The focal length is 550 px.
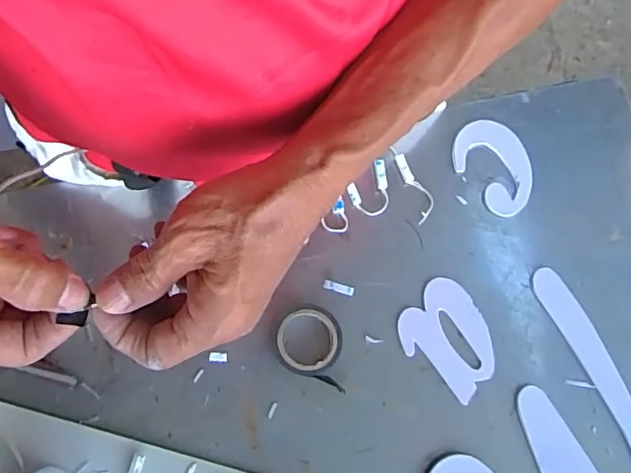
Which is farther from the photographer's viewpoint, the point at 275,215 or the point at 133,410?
the point at 133,410

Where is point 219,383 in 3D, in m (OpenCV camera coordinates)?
(-0.079, 0.121, 0.445)

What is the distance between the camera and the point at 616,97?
534mm

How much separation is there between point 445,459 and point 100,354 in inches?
11.45

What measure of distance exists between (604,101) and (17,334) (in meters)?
0.526

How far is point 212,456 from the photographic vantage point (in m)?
0.431

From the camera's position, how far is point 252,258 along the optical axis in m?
0.257

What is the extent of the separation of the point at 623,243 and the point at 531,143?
0.392 ft

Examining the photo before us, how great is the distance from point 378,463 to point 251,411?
10.9 cm

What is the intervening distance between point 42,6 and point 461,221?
0.373 metres

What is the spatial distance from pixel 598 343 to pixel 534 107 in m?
0.217

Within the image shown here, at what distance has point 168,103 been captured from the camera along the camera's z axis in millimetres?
270

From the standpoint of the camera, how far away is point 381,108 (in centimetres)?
27.3

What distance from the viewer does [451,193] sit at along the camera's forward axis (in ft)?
1.638

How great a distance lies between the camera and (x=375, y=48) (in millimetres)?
285

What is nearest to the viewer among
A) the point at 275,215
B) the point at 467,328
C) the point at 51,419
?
the point at 275,215

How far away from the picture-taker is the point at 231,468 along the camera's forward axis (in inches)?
16.89

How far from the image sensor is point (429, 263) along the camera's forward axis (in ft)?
1.583

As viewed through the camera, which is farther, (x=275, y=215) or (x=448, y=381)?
(x=448, y=381)

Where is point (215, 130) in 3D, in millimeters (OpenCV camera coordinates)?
(-54, -57, 292)

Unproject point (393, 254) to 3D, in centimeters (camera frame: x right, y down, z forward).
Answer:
(6.7, 1.6, 48.2)

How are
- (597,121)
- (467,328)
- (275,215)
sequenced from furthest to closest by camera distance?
(597,121) → (467,328) → (275,215)

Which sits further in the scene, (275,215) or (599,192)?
(599,192)
